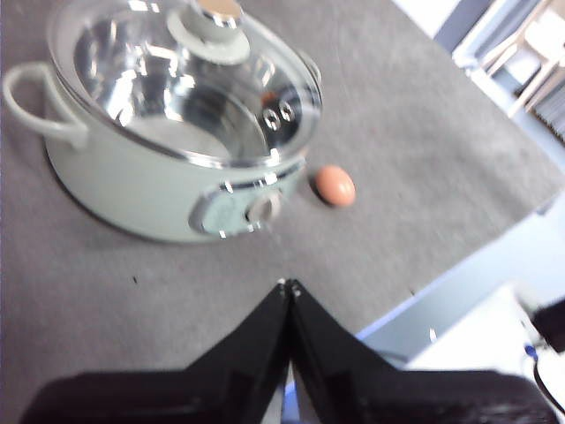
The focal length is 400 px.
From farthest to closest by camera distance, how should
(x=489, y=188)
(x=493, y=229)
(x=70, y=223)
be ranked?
(x=489, y=188) > (x=493, y=229) > (x=70, y=223)

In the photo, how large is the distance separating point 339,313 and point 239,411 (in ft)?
1.270

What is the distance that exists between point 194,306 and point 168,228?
78mm

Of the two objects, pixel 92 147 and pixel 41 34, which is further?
pixel 41 34

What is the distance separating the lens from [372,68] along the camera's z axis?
798 mm

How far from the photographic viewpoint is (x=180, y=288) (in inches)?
14.88

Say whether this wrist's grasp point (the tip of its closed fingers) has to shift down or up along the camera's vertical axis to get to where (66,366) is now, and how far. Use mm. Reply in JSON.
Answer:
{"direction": "down", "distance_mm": 90}

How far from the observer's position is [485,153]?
0.802m

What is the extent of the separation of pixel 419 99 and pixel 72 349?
2.427 ft

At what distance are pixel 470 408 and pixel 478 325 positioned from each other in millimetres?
514

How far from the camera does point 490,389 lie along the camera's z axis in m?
0.054

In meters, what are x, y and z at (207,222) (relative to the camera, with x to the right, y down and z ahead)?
(-0.071, 0.008, 0.345)

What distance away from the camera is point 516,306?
553 mm

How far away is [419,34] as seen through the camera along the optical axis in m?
1.011

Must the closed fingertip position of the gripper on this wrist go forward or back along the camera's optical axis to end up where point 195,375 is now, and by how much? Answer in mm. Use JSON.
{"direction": "back", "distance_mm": 76}

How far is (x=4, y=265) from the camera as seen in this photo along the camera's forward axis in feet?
1.080

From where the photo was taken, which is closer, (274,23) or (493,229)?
(493,229)

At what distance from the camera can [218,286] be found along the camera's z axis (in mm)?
395

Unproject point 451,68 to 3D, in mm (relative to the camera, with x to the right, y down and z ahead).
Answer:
(394, -349, 978)

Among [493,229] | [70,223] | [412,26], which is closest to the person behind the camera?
[70,223]

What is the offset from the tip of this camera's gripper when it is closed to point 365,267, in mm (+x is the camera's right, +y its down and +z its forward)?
(93, 40, 358)

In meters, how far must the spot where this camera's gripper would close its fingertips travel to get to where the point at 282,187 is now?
0.237

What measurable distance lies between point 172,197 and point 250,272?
0.444 ft

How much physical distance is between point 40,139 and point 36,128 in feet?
0.517

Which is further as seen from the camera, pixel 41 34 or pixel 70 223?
pixel 41 34

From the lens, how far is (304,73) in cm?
43.8

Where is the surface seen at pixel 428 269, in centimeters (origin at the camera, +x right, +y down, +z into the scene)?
(18.6, 7.7, 53.6)
